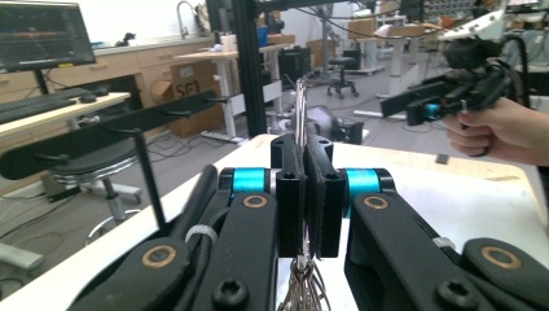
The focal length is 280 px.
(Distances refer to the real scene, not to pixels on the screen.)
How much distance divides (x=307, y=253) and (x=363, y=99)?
3360 mm

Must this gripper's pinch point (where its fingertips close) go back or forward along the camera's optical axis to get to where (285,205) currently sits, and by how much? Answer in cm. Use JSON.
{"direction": "back", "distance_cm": 2.9}

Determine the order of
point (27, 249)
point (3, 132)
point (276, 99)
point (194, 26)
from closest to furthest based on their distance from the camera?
point (3, 132)
point (27, 249)
point (276, 99)
point (194, 26)

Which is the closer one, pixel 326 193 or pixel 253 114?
pixel 326 193

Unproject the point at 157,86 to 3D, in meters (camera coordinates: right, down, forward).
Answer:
(-1.060, -0.625, 2.531)

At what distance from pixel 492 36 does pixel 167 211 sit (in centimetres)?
50.8

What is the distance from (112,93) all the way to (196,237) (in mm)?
1730

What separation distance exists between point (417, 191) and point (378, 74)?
437.1 cm

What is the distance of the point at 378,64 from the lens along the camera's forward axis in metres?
4.643

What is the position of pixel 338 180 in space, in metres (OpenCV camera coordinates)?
(0.019, 0.007, 0.082)

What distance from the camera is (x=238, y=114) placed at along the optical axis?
257.6 cm

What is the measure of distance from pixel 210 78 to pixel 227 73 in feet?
1.400

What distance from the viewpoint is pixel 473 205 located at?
41.1cm

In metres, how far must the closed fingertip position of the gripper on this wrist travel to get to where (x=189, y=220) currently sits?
0.211

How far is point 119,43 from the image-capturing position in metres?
2.613

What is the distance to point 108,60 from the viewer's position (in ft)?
7.545

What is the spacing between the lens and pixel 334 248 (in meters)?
0.088

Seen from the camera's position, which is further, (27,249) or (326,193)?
(27,249)

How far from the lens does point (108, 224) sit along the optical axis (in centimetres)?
127.2

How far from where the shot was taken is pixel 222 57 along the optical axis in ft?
6.751

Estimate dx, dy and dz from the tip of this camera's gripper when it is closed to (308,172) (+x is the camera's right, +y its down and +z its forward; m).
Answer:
(0.002, -0.002, -0.019)

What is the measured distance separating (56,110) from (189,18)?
2557 millimetres

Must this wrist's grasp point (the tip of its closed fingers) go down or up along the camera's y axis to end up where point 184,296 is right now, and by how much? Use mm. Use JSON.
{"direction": "down", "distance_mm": 19}

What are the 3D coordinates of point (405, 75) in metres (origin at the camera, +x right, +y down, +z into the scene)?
(1.222, -0.741, 2.607)

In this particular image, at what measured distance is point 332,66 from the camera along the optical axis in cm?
396.6

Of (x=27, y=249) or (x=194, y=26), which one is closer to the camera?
(x=27, y=249)

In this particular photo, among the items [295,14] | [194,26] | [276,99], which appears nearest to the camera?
[276,99]
